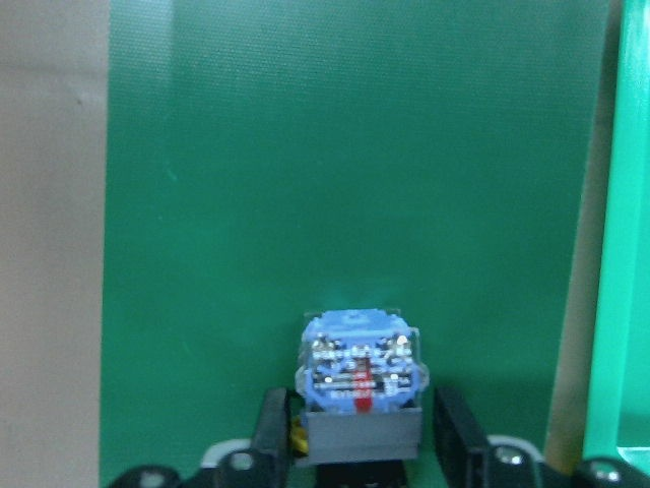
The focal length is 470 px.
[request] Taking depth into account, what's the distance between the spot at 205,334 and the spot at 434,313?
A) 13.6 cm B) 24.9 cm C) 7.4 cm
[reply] C
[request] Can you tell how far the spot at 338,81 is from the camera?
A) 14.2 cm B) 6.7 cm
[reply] A
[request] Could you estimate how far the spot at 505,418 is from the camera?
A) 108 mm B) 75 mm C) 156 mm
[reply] C
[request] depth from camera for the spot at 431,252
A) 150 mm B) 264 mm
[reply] A
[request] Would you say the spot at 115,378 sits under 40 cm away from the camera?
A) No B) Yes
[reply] B
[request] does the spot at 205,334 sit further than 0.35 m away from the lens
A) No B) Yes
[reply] A
